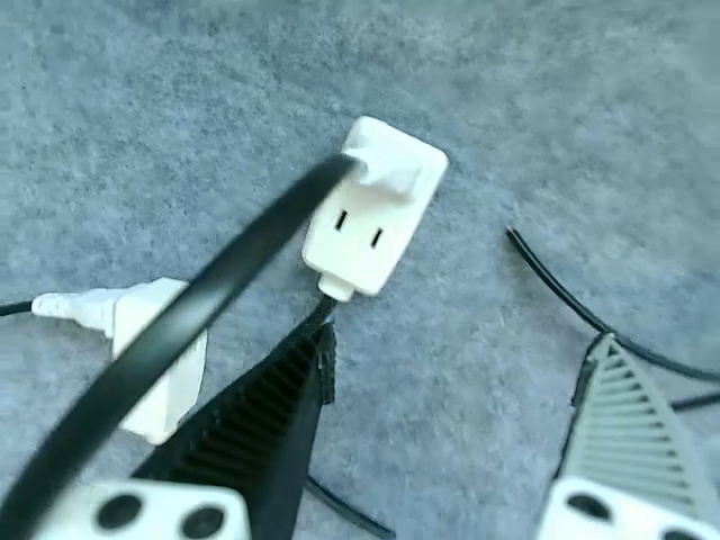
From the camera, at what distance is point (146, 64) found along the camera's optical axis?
0.18 metres

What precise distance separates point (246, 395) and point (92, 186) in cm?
13.4

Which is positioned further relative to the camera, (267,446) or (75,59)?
(75,59)

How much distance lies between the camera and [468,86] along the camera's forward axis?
16.5cm

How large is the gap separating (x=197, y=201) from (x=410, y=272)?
82 mm

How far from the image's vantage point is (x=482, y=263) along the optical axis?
0.17m

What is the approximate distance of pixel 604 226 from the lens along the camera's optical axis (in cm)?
16.6

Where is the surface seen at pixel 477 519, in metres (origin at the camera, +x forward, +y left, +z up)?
(0.186, -0.043, -0.089)

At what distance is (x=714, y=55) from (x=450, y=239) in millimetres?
96

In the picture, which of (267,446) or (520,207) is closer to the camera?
(267,446)

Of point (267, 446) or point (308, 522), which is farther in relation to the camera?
point (308, 522)

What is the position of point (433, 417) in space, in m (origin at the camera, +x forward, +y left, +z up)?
(0.183, -0.027, -0.052)

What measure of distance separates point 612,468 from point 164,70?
0.18 metres

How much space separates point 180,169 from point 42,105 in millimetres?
59

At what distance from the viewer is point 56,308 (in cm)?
18.3

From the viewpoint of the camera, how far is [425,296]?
177 millimetres

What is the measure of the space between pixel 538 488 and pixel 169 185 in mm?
172

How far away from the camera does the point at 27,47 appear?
0.19m

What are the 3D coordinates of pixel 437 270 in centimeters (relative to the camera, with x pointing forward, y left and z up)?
(17.5, -2.7, 0.1)

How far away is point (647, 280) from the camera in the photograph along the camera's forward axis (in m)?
0.17

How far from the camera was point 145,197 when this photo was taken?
19.0 centimetres
